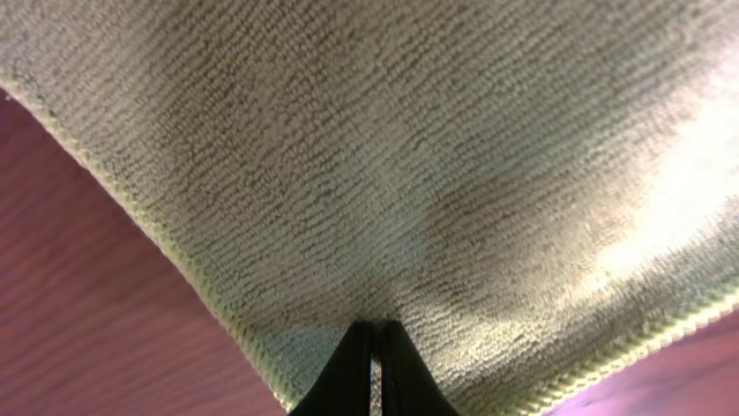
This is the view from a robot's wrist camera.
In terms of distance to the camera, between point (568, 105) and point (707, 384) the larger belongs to point (707, 384).
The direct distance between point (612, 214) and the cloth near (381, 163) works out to 2.0 in.
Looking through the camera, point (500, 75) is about 2.8 in away.
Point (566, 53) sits 2.8 in from the camera.
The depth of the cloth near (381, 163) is 3.1 in.
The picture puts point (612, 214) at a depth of 3.1 in.
